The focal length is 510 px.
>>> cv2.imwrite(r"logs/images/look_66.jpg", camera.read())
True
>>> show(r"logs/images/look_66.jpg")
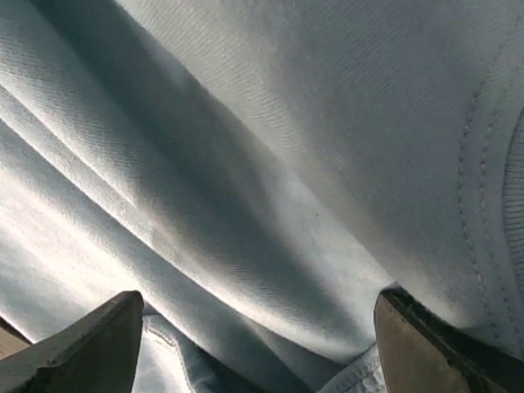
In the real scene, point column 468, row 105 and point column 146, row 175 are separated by 0.079 m, point to point.
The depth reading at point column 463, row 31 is 0.083 m.
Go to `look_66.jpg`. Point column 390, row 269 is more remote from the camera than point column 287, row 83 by 0.021 m.
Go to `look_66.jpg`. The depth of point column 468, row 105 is 0.088 m.
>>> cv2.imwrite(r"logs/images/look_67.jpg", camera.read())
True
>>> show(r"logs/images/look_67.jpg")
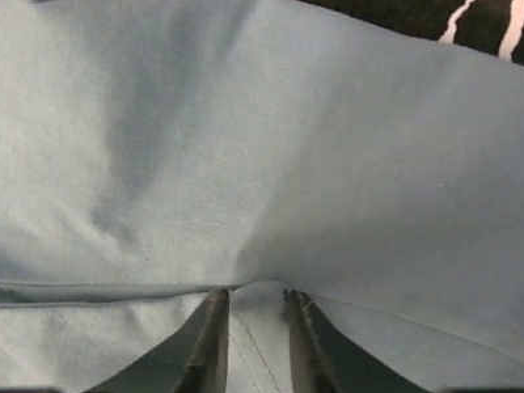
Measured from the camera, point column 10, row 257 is 0.177 m away.
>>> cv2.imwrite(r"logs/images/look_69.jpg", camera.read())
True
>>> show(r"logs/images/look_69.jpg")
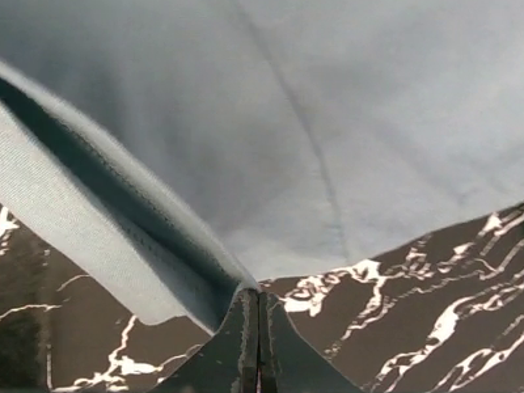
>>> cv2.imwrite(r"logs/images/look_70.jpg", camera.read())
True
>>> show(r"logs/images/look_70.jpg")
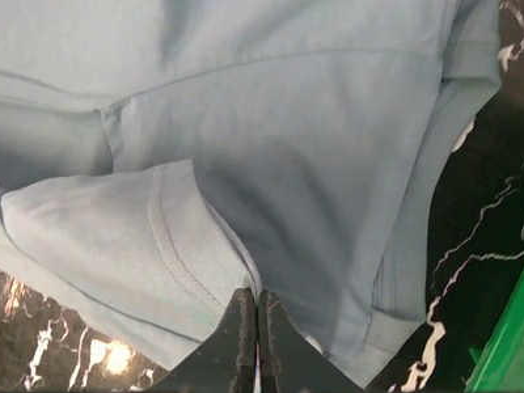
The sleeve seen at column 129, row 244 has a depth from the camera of 0.245 m.
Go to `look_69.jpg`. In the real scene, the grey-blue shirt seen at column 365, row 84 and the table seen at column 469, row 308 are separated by 0.161 m, point to point.
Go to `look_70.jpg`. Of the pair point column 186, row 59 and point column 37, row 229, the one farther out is point column 186, row 59.
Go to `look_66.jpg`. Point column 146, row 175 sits 0.132 m from the camera.
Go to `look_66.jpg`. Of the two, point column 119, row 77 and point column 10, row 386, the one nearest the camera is point column 10, row 386.
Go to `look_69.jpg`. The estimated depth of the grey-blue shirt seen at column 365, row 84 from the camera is 0.198 m.
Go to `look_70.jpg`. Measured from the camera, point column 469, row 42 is 0.300 m away.
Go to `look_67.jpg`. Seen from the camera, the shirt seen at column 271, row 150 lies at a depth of 0.147 m.
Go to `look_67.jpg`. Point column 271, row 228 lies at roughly 0.149 m from the camera.
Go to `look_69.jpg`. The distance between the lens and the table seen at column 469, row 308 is 0.288 m.
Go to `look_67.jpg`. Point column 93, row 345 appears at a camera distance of 0.167 m.
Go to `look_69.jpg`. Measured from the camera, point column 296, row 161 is 0.207 m away.
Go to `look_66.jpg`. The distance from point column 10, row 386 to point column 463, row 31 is 0.090 m.
